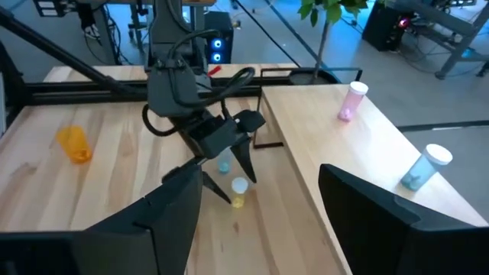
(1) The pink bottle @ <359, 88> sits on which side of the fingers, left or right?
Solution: Right.
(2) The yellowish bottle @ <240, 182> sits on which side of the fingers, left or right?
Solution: Left.
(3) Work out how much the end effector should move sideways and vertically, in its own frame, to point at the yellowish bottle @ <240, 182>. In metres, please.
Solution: 0.015 metres left and 0.156 metres down.
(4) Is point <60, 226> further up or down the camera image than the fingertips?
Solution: Down.
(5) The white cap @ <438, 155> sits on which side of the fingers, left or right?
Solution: Right.
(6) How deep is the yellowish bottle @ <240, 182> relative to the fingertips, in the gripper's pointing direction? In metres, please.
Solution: 0.255 metres.
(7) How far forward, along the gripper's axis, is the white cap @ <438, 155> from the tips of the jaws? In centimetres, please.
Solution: 15.5 centimetres.
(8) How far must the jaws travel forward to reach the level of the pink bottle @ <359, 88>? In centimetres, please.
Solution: 27.3 centimetres.
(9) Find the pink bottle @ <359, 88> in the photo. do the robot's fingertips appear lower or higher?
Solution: Lower.
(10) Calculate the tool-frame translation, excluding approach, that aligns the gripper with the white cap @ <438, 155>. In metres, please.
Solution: 0.209 metres right and 0.061 metres down.
